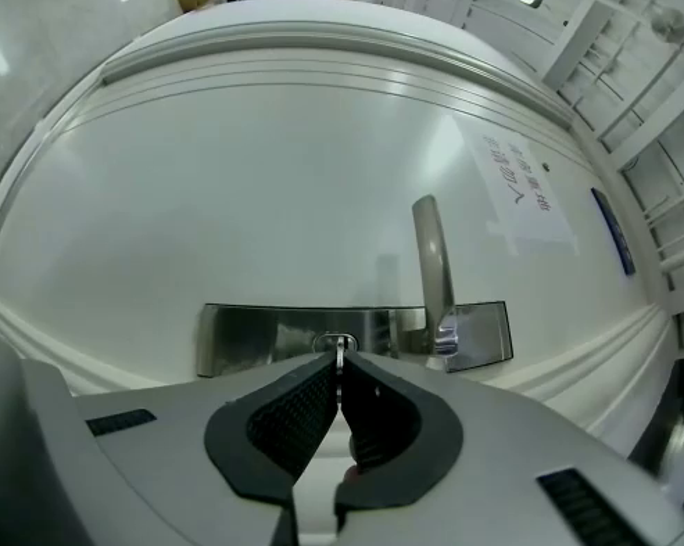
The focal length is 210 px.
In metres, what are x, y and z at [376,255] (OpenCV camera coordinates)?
(0.038, -0.019, 0.225)

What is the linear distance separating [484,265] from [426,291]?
134mm

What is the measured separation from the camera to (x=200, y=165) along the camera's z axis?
231 mm

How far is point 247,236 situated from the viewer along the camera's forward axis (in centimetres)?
21.1

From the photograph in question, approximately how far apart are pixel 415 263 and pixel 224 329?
20.7cm

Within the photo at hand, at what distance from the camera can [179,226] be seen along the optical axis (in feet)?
0.663

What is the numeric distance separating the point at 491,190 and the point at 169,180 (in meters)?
0.489

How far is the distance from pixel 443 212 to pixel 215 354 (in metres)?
0.306

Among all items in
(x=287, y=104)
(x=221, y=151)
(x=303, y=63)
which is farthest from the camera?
(x=303, y=63)

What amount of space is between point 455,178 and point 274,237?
0.281 m

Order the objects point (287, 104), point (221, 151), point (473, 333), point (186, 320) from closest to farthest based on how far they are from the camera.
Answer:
point (186, 320) < point (473, 333) < point (221, 151) < point (287, 104)

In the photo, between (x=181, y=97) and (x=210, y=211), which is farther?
(x=181, y=97)

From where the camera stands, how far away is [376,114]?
0.306 meters

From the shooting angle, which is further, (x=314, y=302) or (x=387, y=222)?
(x=387, y=222)

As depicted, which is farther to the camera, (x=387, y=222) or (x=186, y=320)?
(x=387, y=222)

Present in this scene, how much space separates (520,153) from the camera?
1.154 ft

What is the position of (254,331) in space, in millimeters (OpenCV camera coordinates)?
(-78, 54, 179)

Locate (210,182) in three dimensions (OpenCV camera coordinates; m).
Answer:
(-0.169, -0.114, 0.225)

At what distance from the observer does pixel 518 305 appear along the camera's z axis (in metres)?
0.233

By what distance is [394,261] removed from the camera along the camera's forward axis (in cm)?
22.6

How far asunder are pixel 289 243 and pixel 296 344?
10.2cm

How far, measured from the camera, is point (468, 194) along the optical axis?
27.6 cm

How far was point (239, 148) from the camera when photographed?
0.247 metres
